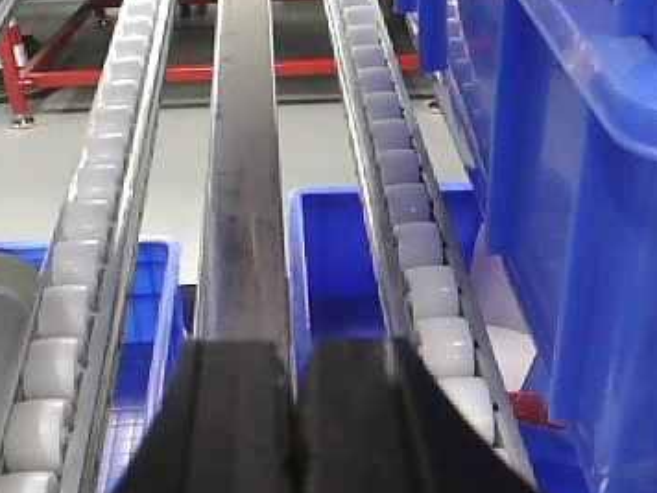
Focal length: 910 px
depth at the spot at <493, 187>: 399 millimetres
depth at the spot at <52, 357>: 393 millimetres
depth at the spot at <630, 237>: 266 millimetres
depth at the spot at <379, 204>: 524 millimetres
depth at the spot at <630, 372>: 292 millimetres
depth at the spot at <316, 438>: 93 millimetres
